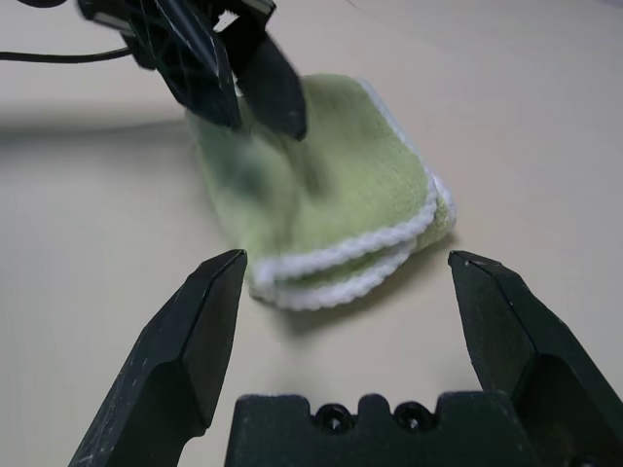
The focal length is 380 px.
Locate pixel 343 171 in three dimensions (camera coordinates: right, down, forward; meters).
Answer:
(0.023, -0.041, 0.250)

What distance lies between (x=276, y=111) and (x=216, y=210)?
0.226 feet

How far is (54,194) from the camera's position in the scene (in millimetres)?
228

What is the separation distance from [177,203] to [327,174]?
0.095 m

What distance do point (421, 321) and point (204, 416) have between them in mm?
129

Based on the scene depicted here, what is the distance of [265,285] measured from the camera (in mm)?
190

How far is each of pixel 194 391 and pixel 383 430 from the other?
0.140 ft

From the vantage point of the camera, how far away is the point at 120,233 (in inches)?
8.30

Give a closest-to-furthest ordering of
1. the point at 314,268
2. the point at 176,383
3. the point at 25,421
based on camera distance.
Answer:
1. the point at 176,383
2. the point at 25,421
3. the point at 314,268

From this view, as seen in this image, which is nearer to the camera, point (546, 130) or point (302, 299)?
point (302, 299)

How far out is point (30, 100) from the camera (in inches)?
11.94

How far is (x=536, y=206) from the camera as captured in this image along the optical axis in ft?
0.884

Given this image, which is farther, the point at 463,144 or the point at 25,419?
the point at 463,144

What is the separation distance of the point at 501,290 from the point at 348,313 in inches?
3.97

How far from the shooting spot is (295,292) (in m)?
0.193

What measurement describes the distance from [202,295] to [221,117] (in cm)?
11.4

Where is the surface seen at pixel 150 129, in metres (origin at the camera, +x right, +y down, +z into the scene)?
(-0.120, -0.079, 0.291)

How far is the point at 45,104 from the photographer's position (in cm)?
30.1

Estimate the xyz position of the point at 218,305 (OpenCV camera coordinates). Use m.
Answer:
(-0.024, 0.019, 0.102)

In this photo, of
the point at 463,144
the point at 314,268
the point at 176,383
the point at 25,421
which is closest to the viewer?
the point at 176,383

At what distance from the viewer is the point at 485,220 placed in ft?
0.825

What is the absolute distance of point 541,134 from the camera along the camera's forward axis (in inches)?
13.89

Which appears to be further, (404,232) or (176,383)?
(404,232)
